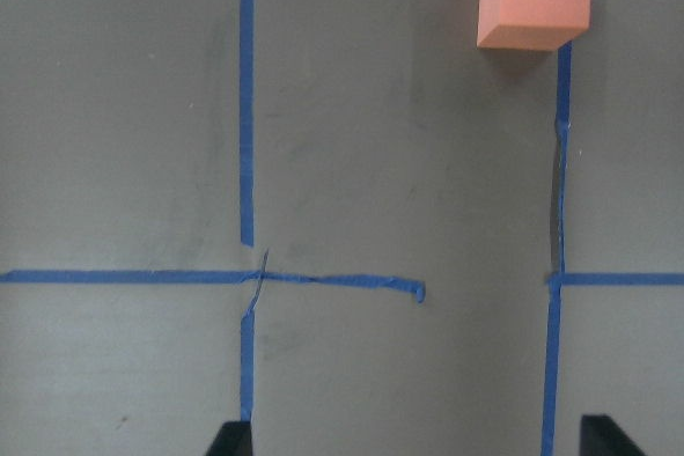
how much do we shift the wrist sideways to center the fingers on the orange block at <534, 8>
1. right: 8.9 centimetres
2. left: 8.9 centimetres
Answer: 1
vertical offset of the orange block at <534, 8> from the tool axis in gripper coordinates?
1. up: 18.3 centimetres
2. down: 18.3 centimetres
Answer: 1
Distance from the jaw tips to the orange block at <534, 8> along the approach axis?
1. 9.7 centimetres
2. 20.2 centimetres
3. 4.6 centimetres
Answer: 2
